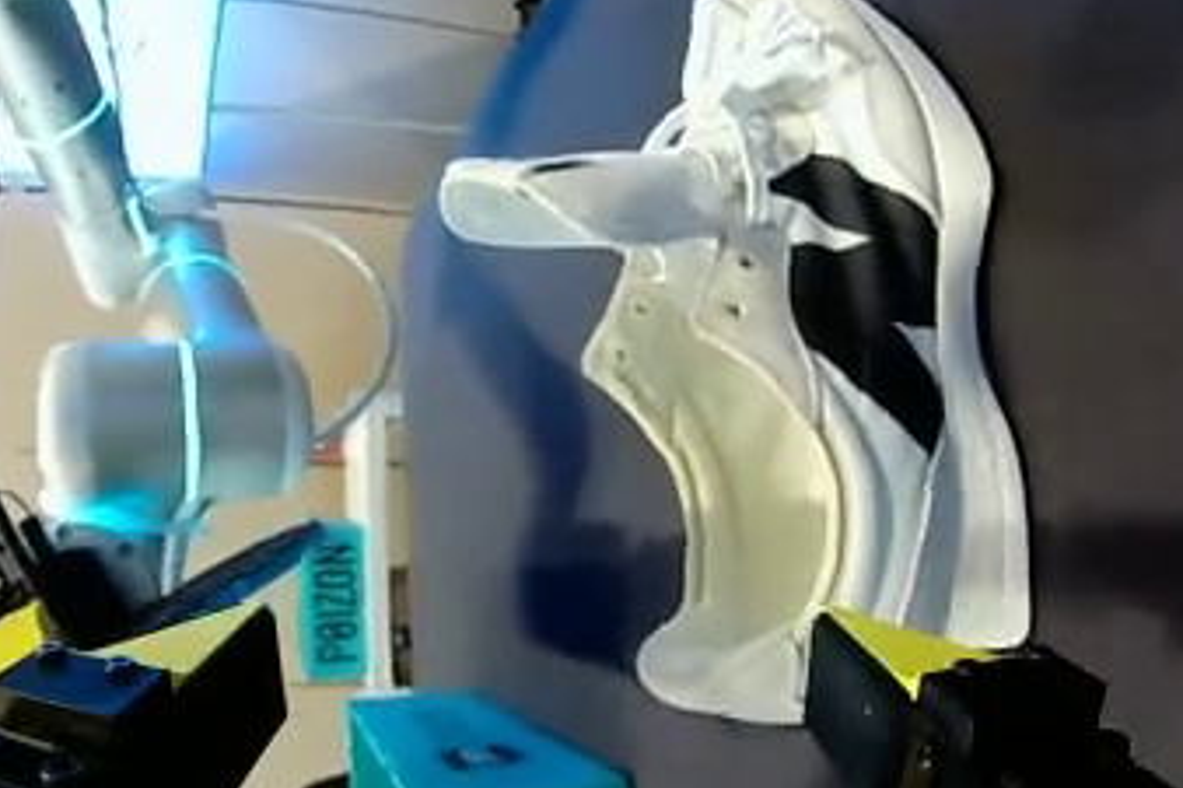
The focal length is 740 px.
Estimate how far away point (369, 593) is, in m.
1.748
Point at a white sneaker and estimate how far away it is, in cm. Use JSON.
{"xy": [799, 218], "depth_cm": 21.6}
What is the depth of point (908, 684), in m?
0.074
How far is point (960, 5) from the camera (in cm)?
23.0
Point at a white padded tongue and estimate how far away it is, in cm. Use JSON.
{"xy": [589, 197], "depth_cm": 18.5}
